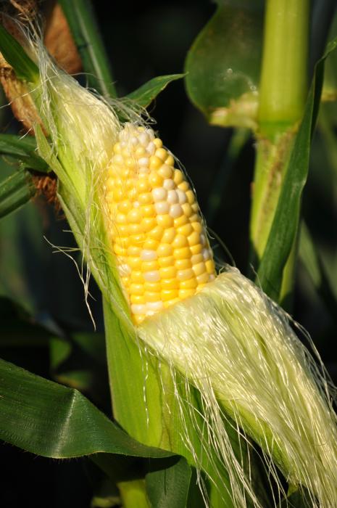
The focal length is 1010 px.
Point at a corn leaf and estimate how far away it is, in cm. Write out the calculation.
Location: (152, 89)
Edges: (132, 100), (184, 74)
Size in the image = sqrt((184 - 132)**2 + (100 - 74)**2) = 58 px
True size ~ 3.2 cm
Depth = focal length * true size / size in the image = 1010 * 3.2 / 58 = 55.7 cm
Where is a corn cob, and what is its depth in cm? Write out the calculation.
Location: (154, 225)
Edges: (130, 123), (169, 305)
Size in the image = sqrt((169 - 130)**2 + (305 - 123)**2) = 186 px
True size ~ 9.2 cm
Depth = focal length * true size / size in the image = 1010 * 9.2 / 186 = 50.0 cm
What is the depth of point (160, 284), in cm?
50.5
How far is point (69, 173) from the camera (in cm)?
51.0
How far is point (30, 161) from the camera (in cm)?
52.6
